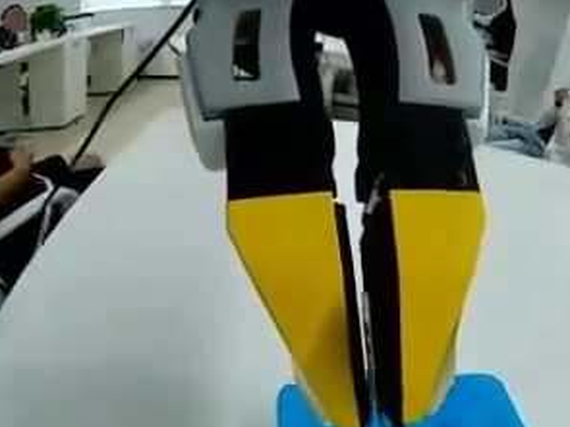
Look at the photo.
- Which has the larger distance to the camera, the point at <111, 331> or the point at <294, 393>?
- It's the point at <111, 331>.
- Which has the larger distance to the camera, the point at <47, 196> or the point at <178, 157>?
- It's the point at <47, 196>.
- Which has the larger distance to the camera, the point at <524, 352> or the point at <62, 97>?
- It's the point at <62, 97>.
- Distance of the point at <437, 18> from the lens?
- 9.7cm from the camera.
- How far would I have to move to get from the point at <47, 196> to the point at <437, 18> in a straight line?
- Roughly 84.5cm in a straight line.
